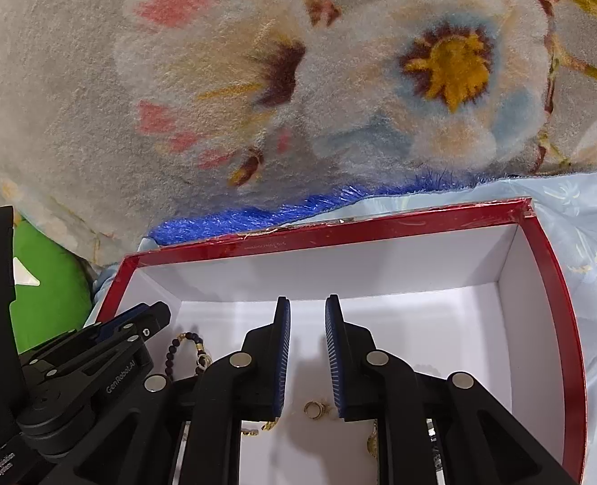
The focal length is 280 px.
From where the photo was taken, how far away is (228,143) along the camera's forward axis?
8.86 inches

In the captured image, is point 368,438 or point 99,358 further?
point 368,438

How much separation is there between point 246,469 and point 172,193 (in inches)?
11.13

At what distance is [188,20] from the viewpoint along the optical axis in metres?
0.13

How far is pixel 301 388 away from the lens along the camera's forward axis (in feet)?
0.62

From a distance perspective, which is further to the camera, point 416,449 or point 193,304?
point 193,304

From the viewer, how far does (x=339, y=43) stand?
0.478 feet

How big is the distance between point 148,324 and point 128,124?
17.6cm

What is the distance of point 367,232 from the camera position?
154 mm

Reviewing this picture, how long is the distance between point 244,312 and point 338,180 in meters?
0.15

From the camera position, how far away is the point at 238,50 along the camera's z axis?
0.15 metres

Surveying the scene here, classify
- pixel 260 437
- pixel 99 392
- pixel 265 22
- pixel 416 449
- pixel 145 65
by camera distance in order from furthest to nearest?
pixel 260 437, pixel 145 65, pixel 265 22, pixel 99 392, pixel 416 449

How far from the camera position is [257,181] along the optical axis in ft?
0.87

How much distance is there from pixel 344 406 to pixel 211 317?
224 millimetres

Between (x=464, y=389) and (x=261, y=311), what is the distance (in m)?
0.20

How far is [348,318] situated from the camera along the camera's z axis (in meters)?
0.21

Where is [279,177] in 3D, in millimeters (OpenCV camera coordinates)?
(-18, -62, 259)

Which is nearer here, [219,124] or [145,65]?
[145,65]

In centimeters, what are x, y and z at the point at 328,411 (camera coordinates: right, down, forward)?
(2.1, 12.0, 17.2)

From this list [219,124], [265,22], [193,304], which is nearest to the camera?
[265,22]

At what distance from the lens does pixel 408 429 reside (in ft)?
0.17

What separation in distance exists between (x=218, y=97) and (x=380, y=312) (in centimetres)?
20.5

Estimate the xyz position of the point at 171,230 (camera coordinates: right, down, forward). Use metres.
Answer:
(-0.161, -0.014, 0.330)
